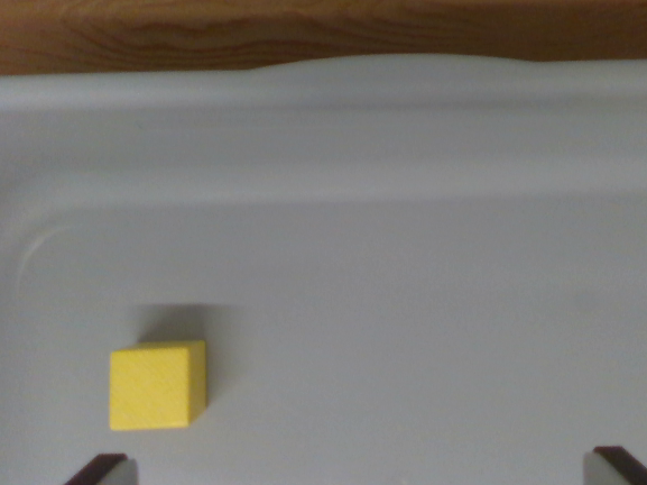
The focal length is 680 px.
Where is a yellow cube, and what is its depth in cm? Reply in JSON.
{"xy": [158, 378], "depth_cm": 38.2}
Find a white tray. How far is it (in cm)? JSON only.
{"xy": [440, 263], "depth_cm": 43.6}
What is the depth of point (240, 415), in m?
0.428
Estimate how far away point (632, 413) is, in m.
0.430
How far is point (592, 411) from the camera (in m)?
0.430
